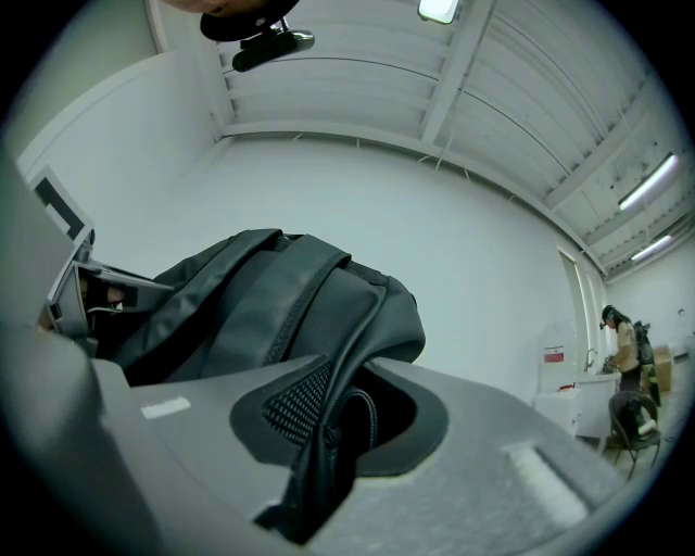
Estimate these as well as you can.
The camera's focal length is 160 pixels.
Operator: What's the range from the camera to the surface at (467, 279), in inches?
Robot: ~31.8in
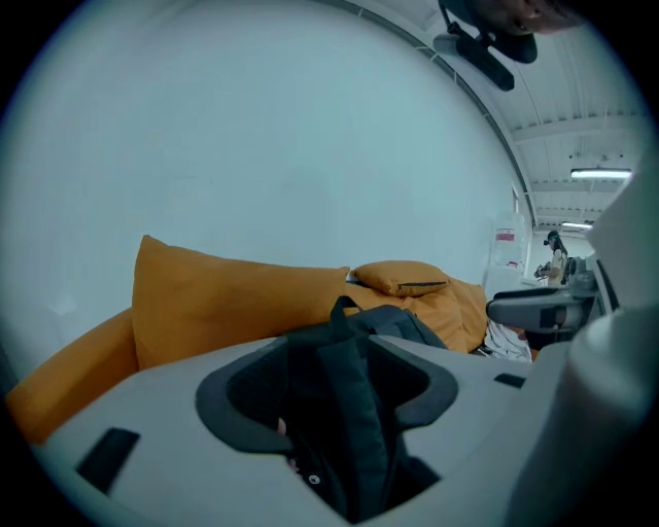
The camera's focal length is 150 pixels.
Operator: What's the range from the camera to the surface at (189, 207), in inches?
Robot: ~13.8in
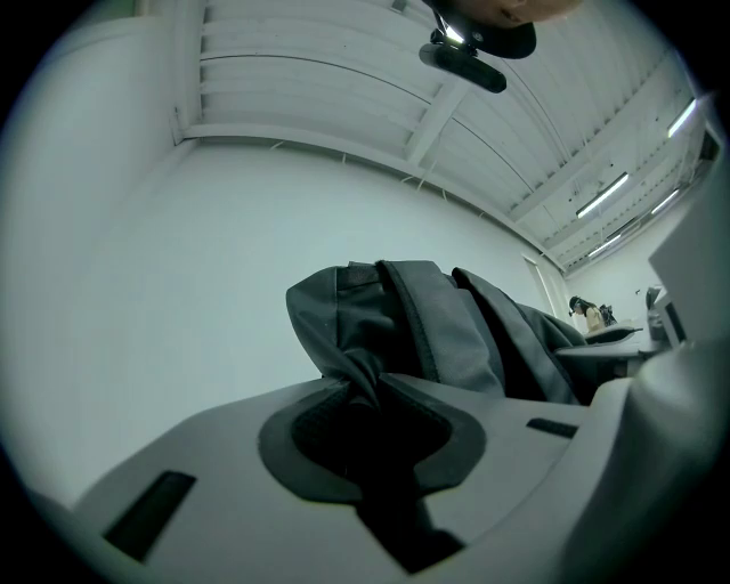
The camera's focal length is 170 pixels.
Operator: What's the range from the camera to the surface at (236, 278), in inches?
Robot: ~23.2in
